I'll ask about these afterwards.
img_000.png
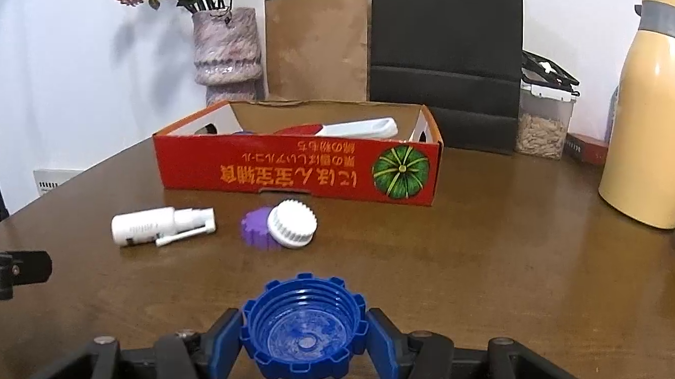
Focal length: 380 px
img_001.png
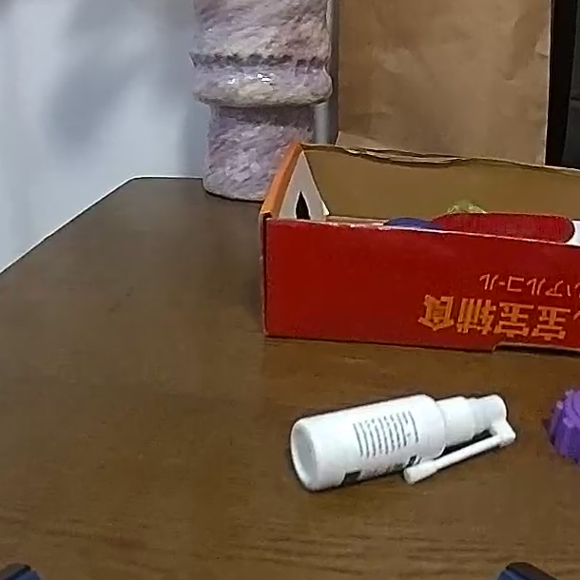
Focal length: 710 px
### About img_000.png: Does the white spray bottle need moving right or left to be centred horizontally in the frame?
Right

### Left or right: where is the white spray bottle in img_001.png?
Right

